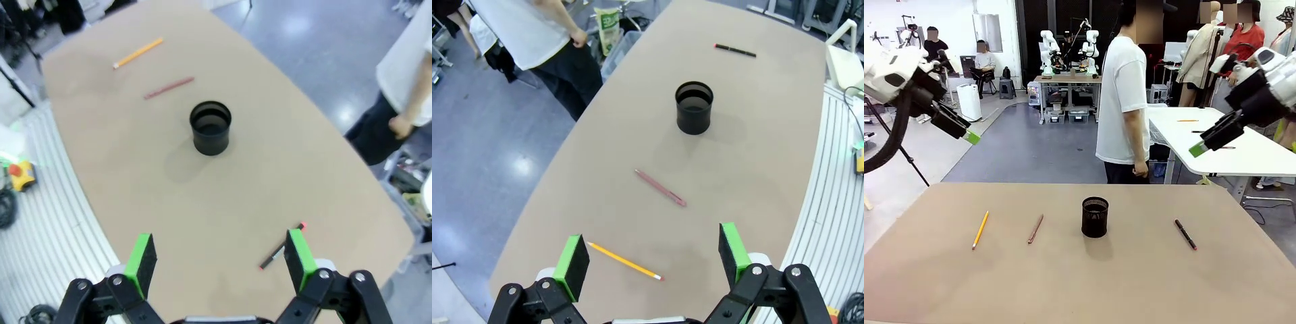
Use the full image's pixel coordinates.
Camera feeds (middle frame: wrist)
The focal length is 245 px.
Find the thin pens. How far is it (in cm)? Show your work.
Position in the image: (661, 188)
Edge pixels: (634, 170), (686, 206)
Apparent span = √((686 − 634)² + (206 − 170)²) = 63 px
Physical span ≈ 14.3 cm
Distance = focal length × physical span ÷ apparent span = 245 × 14.3 ÷ 63 = 55.6 cm
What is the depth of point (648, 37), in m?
0.730
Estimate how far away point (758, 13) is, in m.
2.009
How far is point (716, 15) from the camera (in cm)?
73.4
